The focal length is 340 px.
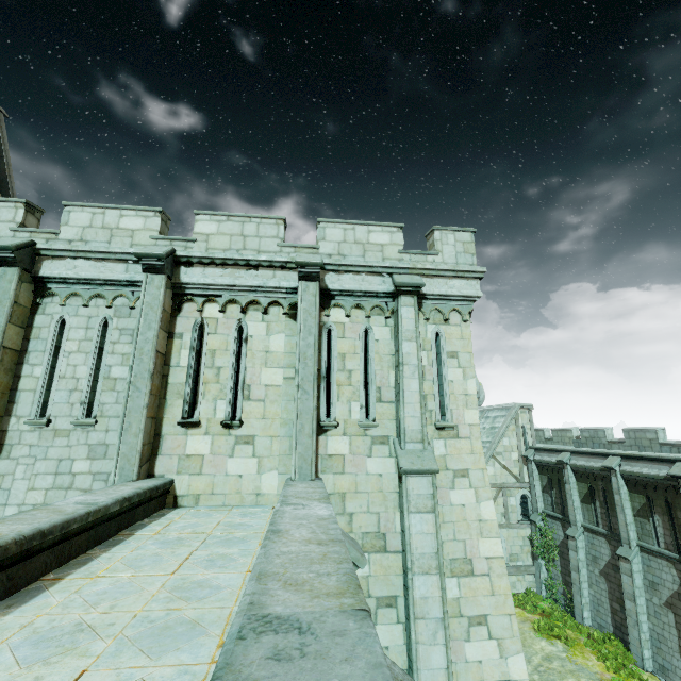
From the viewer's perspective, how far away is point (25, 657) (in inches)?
99.9

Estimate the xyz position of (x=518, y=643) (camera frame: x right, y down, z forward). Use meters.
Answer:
(3.75, 6.37, 7.16)

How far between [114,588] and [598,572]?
26.5 m

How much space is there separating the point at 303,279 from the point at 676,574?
73.1ft

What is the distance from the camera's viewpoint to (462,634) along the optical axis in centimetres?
711

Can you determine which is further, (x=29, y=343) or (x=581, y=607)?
(x=581, y=607)

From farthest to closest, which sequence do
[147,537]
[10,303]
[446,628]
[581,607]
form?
[581,607], [10,303], [446,628], [147,537]

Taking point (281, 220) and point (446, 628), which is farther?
point (281, 220)

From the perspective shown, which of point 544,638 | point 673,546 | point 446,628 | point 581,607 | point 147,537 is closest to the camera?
point 147,537

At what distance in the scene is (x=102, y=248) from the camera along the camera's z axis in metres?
8.30

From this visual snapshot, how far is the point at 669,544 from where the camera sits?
54.1 ft

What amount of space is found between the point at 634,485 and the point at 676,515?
6.94ft

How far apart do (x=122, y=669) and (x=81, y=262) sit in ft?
28.6

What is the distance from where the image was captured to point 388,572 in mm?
7344

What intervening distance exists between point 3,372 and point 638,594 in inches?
1082

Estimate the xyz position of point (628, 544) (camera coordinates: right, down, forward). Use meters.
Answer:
(15.32, 10.85, 18.12)

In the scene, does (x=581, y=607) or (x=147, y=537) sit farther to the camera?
(x=581, y=607)

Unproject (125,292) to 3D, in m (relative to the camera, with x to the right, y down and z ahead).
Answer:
(-5.33, -1.20, 8.43)

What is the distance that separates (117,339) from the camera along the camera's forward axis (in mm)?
8164

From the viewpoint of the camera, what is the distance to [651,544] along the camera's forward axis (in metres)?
17.3

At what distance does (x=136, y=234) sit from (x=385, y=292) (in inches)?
257

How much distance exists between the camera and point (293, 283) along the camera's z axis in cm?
870

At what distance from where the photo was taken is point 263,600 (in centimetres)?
221
